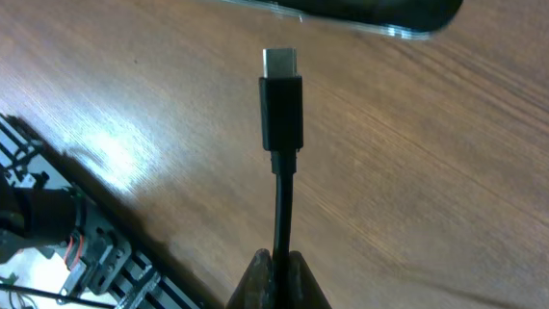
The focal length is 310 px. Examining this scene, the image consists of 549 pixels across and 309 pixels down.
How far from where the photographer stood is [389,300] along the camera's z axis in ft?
0.94

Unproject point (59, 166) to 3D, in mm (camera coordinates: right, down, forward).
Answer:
(-271, 14, 398)

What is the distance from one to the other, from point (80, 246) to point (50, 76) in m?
0.26

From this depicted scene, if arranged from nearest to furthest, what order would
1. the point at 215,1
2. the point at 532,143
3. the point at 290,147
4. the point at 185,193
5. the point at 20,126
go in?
1. the point at 290,147
2. the point at 532,143
3. the point at 185,193
4. the point at 215,1
5. the point at 20,126

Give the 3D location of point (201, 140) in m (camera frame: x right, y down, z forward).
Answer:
(-0.084, -0.017, 0.365)

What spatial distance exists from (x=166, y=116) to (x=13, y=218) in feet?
0.58

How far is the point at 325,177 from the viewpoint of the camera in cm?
31.9

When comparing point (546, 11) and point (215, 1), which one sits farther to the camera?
point (215, 1)

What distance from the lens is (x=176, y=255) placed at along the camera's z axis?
13.85 inches

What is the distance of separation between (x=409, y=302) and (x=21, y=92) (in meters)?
0.57

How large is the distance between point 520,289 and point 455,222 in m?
0.07

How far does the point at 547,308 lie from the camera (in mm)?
251

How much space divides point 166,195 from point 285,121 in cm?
31.2

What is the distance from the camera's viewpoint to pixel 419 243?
28.5 centimetres

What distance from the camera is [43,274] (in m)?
0.39

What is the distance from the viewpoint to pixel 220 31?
0.38 m

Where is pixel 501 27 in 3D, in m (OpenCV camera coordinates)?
(0.221, -0.124, 0.293)

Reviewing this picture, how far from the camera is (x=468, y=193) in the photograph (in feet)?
0.92

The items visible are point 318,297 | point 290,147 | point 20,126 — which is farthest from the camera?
point 20,126

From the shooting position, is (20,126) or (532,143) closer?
(532,143)

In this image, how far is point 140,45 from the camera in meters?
0.41

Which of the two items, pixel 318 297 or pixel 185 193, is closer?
pixel 318 297

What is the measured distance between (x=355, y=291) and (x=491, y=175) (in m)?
0.16
